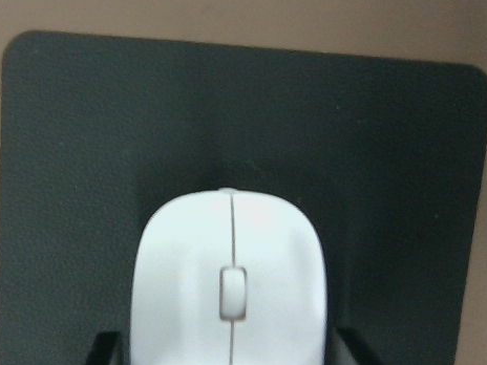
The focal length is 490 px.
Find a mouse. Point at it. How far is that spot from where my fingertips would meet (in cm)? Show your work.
Where the fingertips would meet: pixel (224, 351), depth: about 16.0 cm
Mouse: pixel (230, 296), depth: about 13.6 cm
Ahead = object depth - fingertip depth = 13.6 - 16.0 = -2.4 cm
Right of the fingertips: about 0.0 cm
Down from the fingertips: about -2.4 cm
Straight-line distance = sqrt(ahead^2 + right^2 + down^2) = sqrt((-2.4)^2 + 0.0^2 + (-2.4)^2) = 3.4 cm
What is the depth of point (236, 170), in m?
0.17
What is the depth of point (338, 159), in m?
0.17
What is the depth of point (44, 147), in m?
0.16
